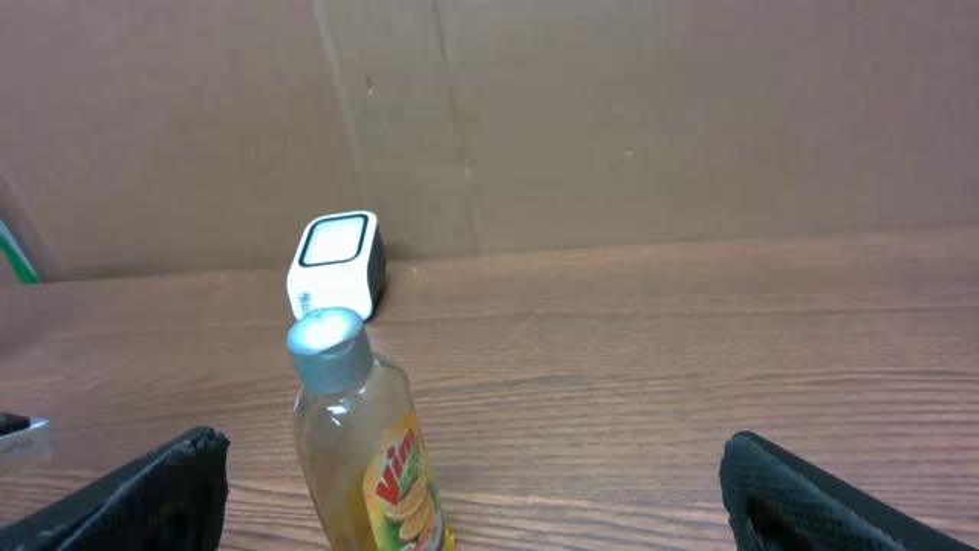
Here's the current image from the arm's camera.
gripper lateral delta to the yellow dish-soap bottle located at 355,421 (millimetres; positive means right): -56
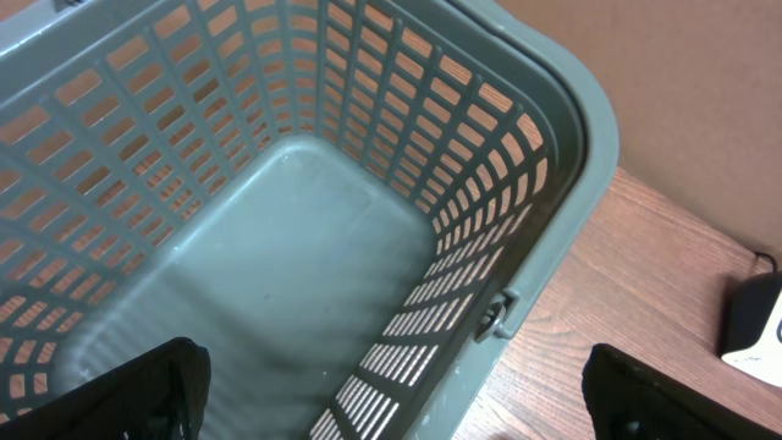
gripper lateral delta to the grey plastic lattice basket located at 308,171 (millimetres; use signs: + is right): -99
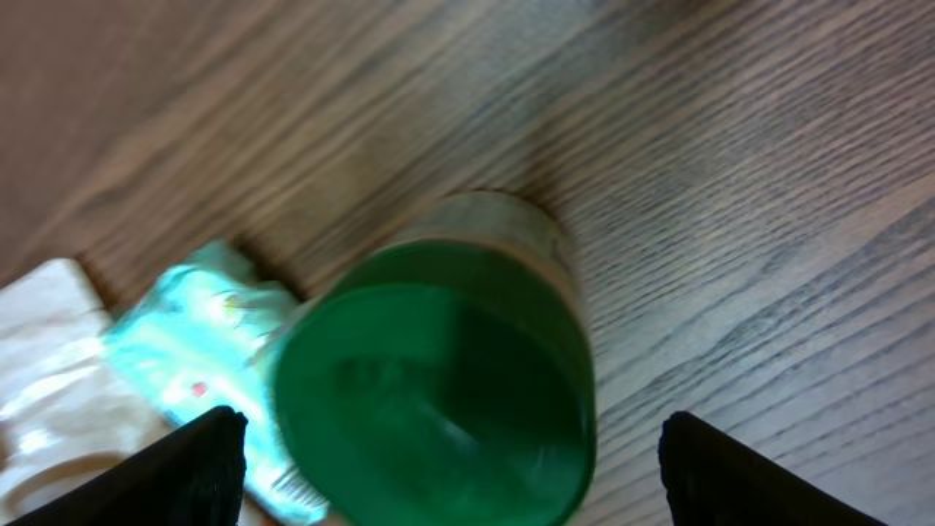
gripper lateral delta to the green-lidded jar located at 436,371 (millimetres; count right as positive): -5
